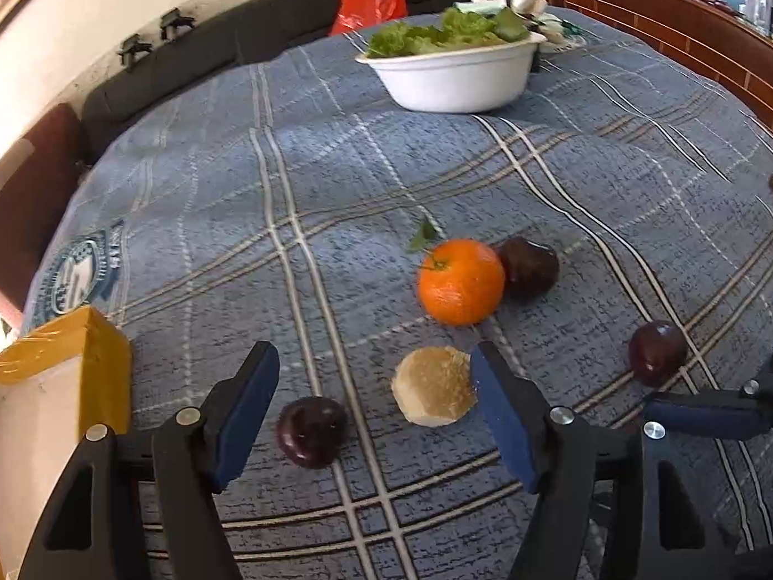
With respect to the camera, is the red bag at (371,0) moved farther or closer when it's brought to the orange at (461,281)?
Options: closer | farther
closer
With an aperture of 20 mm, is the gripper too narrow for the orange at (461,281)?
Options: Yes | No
Yes
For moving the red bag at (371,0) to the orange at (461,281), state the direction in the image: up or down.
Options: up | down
down
